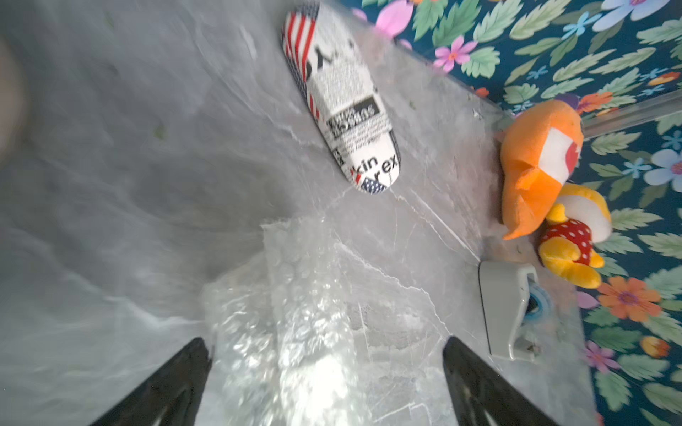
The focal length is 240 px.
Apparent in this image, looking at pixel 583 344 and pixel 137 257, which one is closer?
pixel 137 257

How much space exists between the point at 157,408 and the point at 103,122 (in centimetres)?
15.3

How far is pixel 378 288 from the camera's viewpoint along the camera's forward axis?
0.236 meters

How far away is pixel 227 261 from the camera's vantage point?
0.166 metres

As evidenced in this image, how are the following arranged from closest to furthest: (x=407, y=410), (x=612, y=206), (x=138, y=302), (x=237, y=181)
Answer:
(x=138, y=302) < (x=237, y=181) < (x=407, y=410) < (x=612, y=206)

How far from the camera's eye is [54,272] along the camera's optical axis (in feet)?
0.399

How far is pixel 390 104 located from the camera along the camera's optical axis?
28.3 centimetres

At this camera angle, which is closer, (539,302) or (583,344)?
(539,302)

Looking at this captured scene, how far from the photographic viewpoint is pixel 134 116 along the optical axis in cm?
14.8

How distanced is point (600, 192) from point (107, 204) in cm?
85.7

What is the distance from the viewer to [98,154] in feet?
0.449

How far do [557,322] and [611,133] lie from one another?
1.396 ft

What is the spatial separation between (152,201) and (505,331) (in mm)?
398

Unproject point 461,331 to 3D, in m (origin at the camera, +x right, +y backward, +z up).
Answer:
(0.164, -0.297, -0.137)

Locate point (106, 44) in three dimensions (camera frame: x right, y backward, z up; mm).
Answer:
(-137, -146, 99)

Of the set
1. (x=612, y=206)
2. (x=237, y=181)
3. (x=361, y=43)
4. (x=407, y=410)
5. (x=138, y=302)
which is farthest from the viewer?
(x=612, y=206)

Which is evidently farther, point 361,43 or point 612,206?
point 612,206

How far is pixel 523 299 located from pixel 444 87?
0.290 metres

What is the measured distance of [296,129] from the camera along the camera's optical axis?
0.209 metres

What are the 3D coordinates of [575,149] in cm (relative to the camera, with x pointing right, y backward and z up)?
(35.8, -34.6, 9.0)

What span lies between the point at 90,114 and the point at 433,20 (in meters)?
0.366

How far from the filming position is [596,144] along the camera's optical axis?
559mm

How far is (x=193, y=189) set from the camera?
161mm
